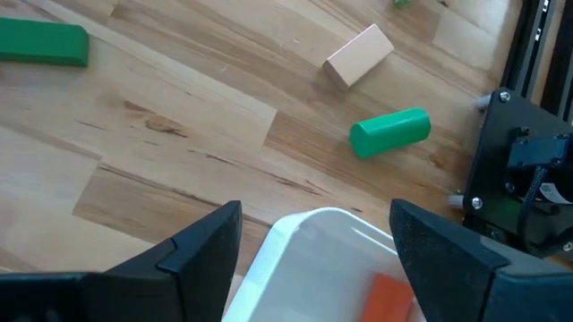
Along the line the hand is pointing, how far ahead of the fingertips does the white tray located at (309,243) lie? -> 10.5 centimeters along the approach axis.
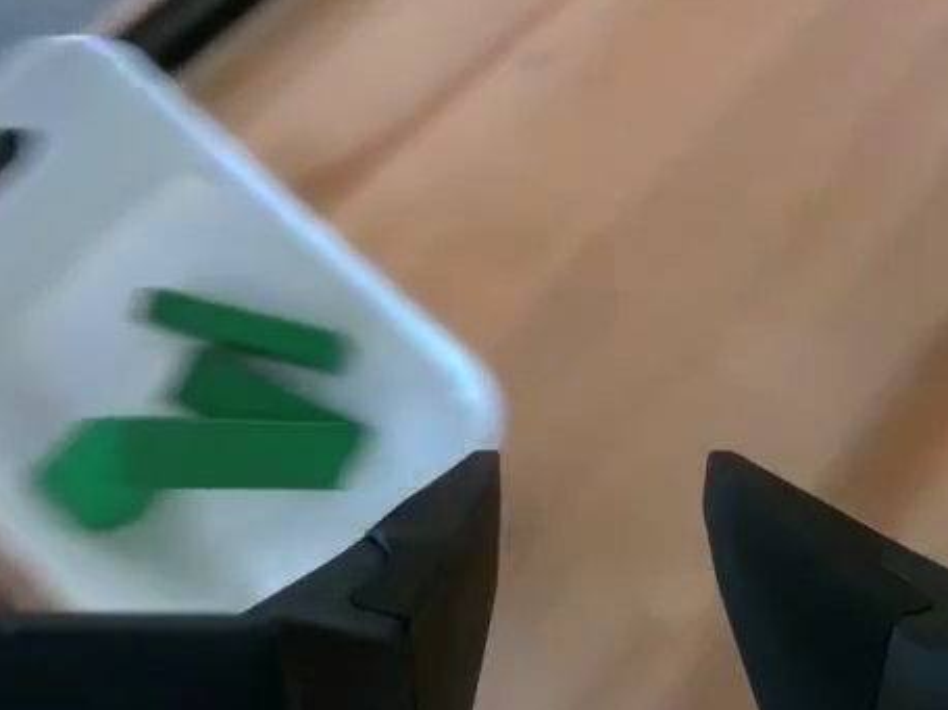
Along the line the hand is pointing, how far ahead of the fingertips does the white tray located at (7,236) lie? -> 14.8 centimeters along the approach axis.
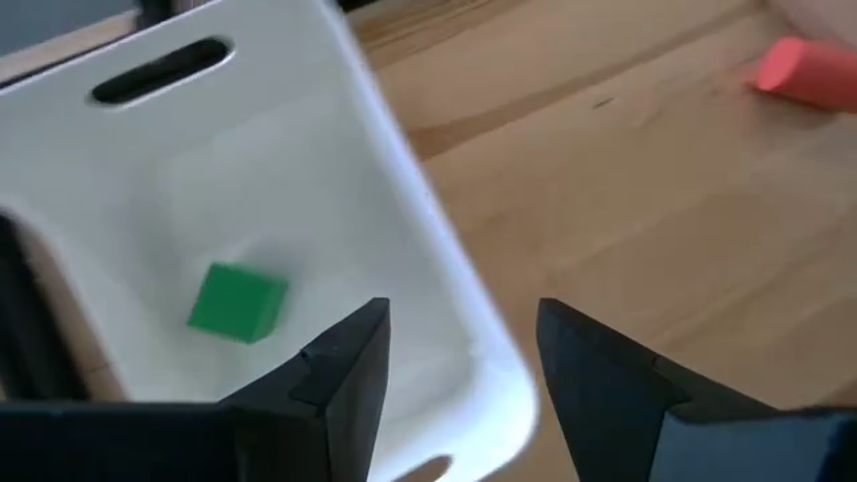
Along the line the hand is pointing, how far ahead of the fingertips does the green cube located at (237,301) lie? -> 8.1 centimeters along the approach axis.
